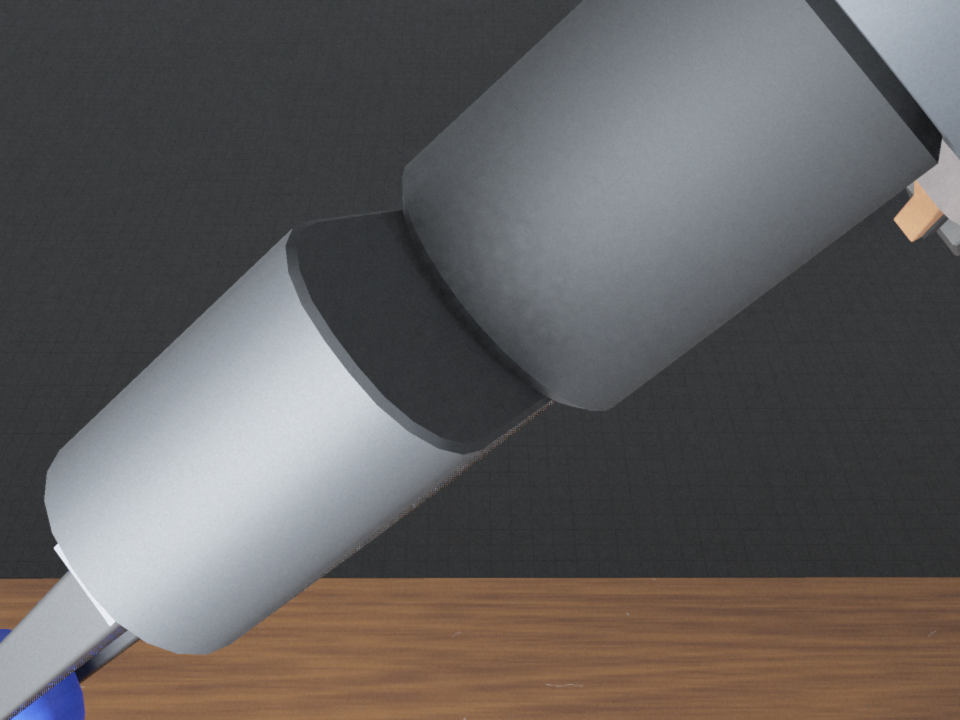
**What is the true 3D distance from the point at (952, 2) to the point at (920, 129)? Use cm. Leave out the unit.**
2.5

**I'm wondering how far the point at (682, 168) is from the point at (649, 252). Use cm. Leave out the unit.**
1.4

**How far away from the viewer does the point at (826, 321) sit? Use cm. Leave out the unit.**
257.7

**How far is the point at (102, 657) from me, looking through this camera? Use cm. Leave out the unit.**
29.2

